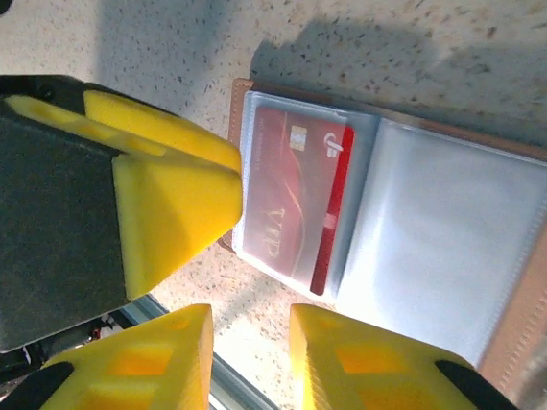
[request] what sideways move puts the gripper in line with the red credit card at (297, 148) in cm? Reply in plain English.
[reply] Roughly 2.3cm right for the red credit card at (297, 148).
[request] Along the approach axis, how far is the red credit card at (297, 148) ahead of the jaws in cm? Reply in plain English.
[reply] About 9.5cm along the axis.
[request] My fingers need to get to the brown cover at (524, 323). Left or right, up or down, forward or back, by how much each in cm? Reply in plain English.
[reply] 9.2cm right, 2.5cm down and 2.3cm forward in the gripper frame.
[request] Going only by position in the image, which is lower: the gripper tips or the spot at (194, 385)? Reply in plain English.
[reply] The spot at (194, 385) is lower in the image.
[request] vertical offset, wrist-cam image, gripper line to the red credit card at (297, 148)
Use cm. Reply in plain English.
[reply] Roughly 1.0cm up.
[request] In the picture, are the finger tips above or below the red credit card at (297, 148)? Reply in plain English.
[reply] In the picture, the finger tips are below the red credit card at (297, 148).
